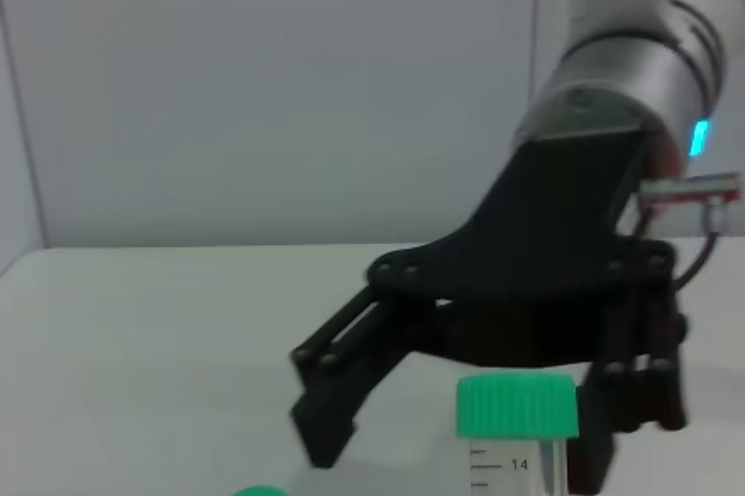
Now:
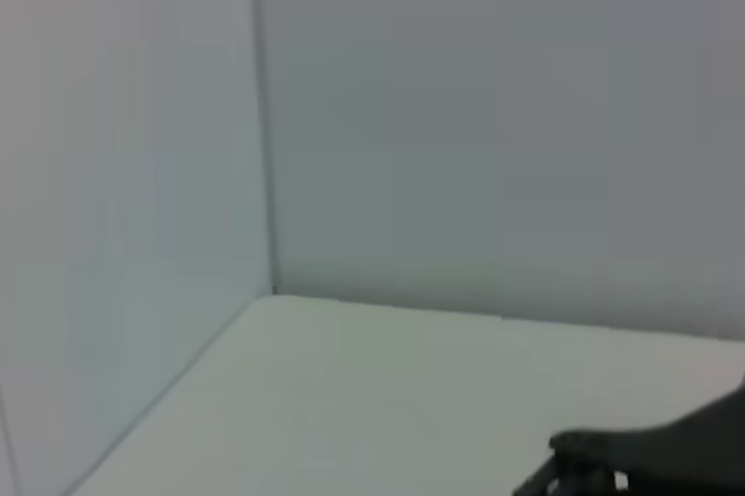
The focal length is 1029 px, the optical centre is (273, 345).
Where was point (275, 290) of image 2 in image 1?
[46, 245]
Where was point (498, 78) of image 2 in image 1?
out of view
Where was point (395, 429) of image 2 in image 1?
[188, 358]
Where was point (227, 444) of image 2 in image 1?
[4, 396]
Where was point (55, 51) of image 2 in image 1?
out of view
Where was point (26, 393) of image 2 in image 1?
out of view
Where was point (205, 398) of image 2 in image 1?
out of view
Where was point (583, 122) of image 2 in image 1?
[342, 33]
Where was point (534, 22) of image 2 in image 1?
out of view
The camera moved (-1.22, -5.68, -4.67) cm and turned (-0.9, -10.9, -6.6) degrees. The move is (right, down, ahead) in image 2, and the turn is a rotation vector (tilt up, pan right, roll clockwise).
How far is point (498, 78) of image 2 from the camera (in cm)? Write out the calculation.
In image 1: out of view, so can't triangulate
Depth by eye: about 75.7 cm
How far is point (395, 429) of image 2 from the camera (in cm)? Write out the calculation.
In image 1: (188, 358)
Lens distortion: small
Corrected for the turn = (188, 358) rotated by (0.9, 10.9, 6.6) degrees = (384, 343)
Disparity in y = 343 - 429 = -86 px
Pixels from centre = 343 - 345 = -2 px
Depth = (focal length * move down - pixels from centre * move ahead) / disparity = (1029 * (-5.68) - (-2) * (-4.67)) / (-86) = (-5844.72 - 9.34) / (-86) = -5854.06 / (-86) = 68.1 cm
